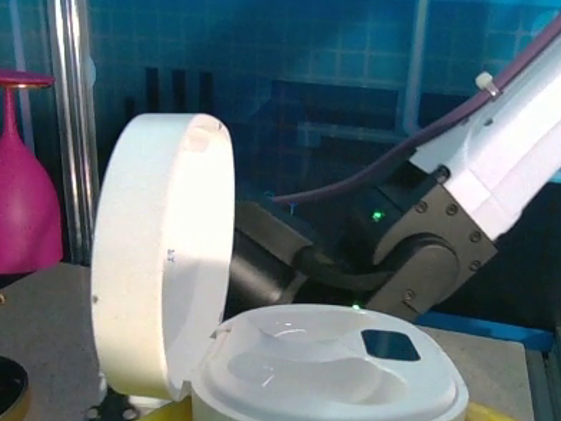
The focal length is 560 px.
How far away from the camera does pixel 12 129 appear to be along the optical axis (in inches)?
19.75

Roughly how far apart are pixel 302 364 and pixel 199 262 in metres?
0.03

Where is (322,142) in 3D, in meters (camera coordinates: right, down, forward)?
(0.059, -0.093, 0.770)

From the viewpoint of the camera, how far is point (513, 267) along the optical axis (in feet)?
2.37

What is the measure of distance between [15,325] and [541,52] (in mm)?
655

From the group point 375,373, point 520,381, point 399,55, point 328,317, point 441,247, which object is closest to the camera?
point 375,373

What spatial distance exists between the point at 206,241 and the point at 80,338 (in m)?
0.63

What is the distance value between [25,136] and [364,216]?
64.4 cm

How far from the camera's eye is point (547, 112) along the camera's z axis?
289 millimetres

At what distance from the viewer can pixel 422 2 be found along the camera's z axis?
2.229 ft

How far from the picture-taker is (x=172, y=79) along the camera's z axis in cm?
82.1

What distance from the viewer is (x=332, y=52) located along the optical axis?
73.3cm

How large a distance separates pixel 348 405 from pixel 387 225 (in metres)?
0.23

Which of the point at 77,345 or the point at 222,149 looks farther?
the point at 77,345

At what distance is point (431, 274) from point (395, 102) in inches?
18.85

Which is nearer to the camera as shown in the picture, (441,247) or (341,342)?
(341,342)

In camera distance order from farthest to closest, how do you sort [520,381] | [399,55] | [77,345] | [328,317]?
[399,55], [77,345], [520,381], [328,317]

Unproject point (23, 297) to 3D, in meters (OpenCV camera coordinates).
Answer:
(-0.348, 0.118, 0.775)

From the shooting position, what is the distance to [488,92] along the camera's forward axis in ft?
1.01

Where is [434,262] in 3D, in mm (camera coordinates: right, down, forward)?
(79, 27, 280)

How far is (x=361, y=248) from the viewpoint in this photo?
1.014ft

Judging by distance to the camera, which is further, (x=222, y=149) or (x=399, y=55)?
(x=399, y=55)

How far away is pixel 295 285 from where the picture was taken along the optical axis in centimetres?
30.1
